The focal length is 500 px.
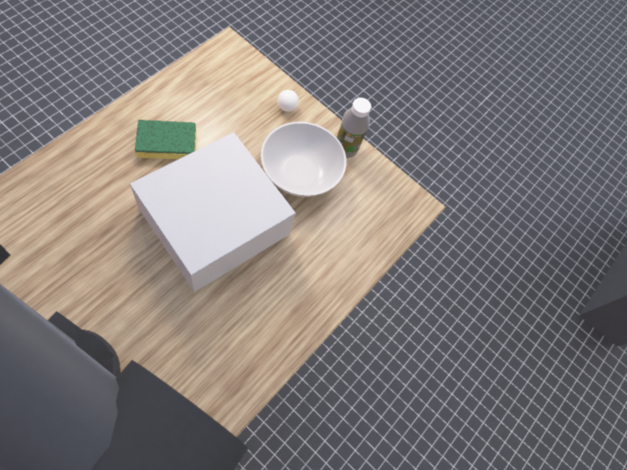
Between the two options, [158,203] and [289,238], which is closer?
[158,203]

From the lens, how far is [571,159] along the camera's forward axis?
2.196m

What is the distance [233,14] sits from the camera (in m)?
2.238

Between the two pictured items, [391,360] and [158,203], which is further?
[391,360]

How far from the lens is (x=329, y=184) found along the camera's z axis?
0.892 m

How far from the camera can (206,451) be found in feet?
0.919

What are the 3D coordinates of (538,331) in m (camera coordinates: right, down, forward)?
(0.823, 0.353, 1.841)

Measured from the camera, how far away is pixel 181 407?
0.917 ft

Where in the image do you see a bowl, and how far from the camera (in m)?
[303, 159], 0.928 m

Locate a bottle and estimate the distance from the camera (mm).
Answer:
(354, 126), 865 mm

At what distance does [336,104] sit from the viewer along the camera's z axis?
2.122 metres

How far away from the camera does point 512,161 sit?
2142 millimetres

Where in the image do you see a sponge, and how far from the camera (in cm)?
[165,139], 87.7 cm

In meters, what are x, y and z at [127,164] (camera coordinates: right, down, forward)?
(-0.322, -0.123, 0.874)

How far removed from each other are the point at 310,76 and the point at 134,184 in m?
1.541

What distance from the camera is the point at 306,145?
3.053 ft

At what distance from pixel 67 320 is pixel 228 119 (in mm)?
477

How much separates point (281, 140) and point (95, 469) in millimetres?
715

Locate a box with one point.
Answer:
[213, 210]

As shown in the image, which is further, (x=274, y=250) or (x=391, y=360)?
(x=391, y=360)

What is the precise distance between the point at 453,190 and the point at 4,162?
1.683 meters
